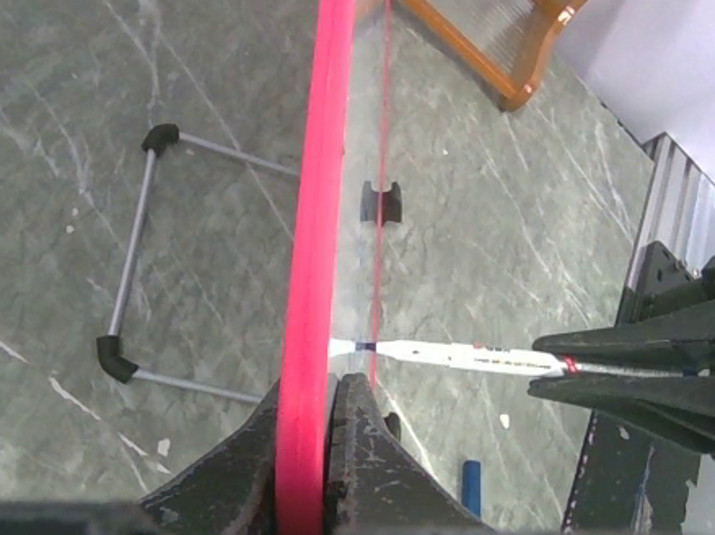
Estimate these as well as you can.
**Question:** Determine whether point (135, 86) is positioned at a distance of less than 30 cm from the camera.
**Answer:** No.

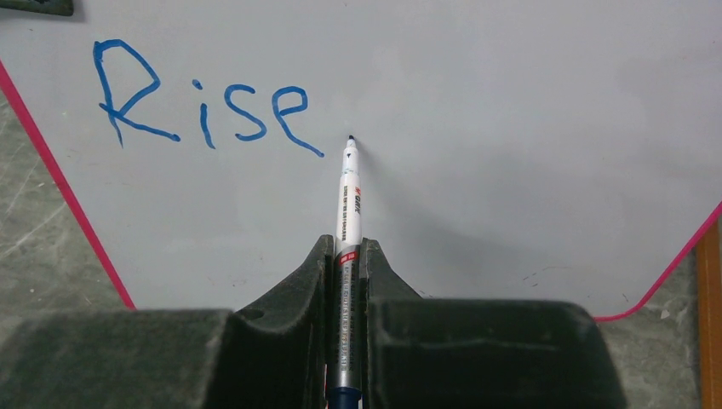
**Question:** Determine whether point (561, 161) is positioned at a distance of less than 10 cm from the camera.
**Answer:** No.

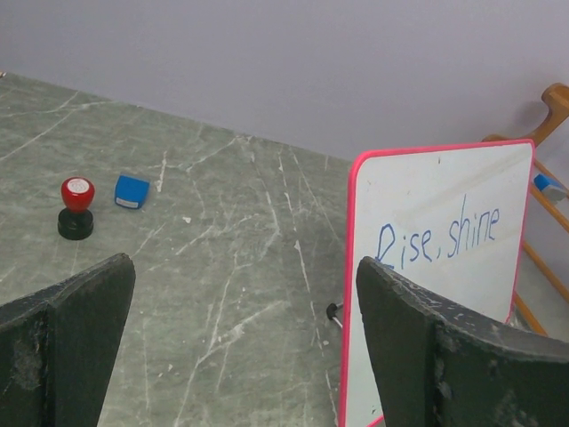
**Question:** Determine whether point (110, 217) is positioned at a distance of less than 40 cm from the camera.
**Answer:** No.

